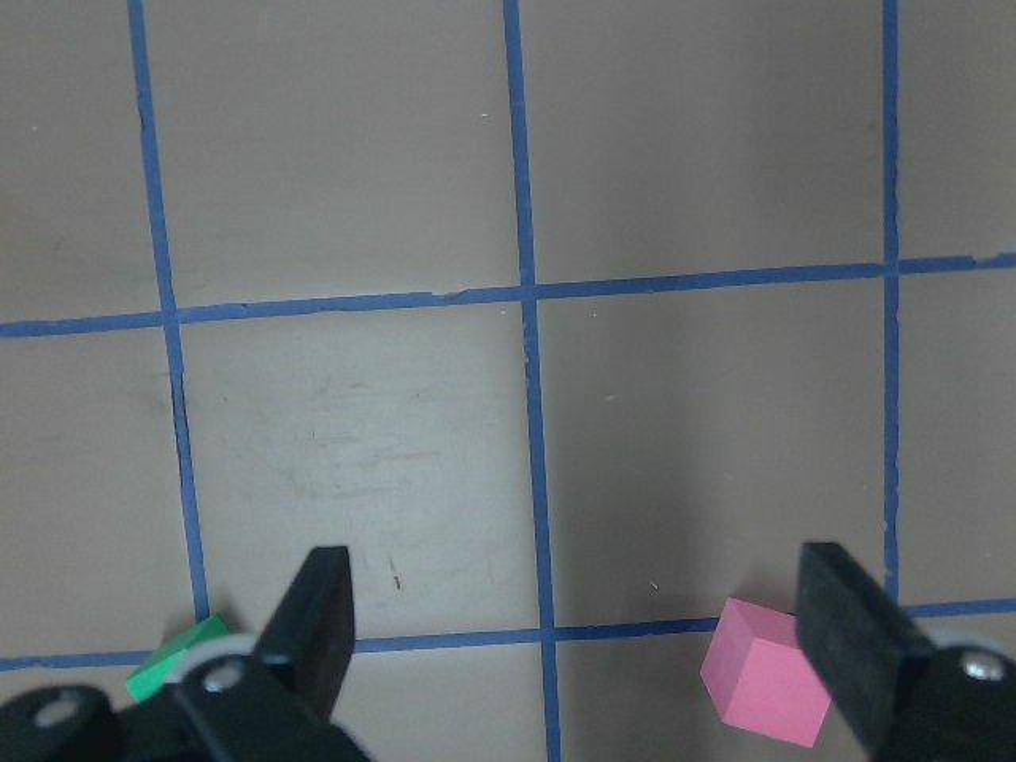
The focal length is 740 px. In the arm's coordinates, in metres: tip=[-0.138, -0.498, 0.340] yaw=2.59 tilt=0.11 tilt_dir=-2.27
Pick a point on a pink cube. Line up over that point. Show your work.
Pink cube: at (767, 691)
Where the gripper would land: (541, 389)
Error right in the image ≈ 0.135 m
Error up in the image ≈ -0.182 m
Image right, in the arm's axes = (cos(yaw), sin(yaw)) = (cos(2.59), sin(2.59)) = (-0.852, 0.524)
Image up, in the arm's axes = (-sin(yaw), cos(yaw)) = (-0.524, -0.852)
Move = error right × image right + error up × image up = 0.135 × (-0.852, 0.524) + (-0.182) × (-0.524, -0.852) = (-0.020, 0.226) m
New position = tip + move = (-0.138, -0.498) + (-0.020, 0.226) = (-0.158, -0.272) m
Length of the move = √((-0.020)² + 0.226²) = 0.227 m
Already lined up (within 0.02 m)? 0.227 ≥ 0.02, so no
